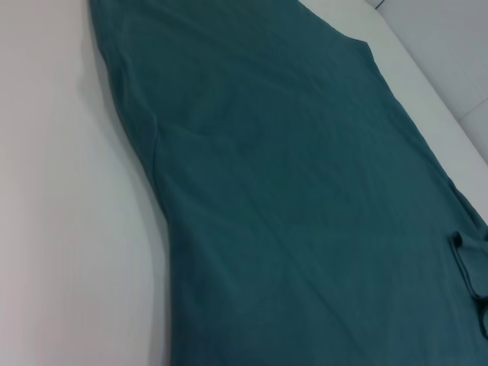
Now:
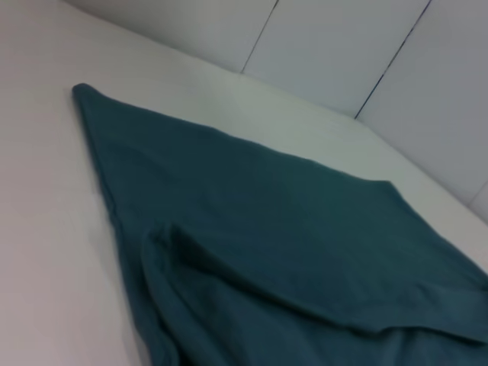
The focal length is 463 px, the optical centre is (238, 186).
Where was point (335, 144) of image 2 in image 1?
[350, 29]
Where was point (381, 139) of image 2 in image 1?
[396, 37]
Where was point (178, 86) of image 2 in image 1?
out of view
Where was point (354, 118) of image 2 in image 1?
[375, 8]
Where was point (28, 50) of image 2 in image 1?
out of view
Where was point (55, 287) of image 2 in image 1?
[77, 90]
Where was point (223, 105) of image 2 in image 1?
out of view
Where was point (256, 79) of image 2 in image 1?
out of view
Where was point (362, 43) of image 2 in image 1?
out of view
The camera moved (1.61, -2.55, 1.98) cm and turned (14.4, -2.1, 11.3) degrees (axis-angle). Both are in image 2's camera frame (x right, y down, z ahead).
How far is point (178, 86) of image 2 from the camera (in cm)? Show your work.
Same point in image 1: out of view, so can't triangulate
Depth ~ 72.2 cm
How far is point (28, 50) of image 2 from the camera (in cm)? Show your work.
Same point in image 1: out of view, so can't triangulate
Depth ~ 55.5 cm
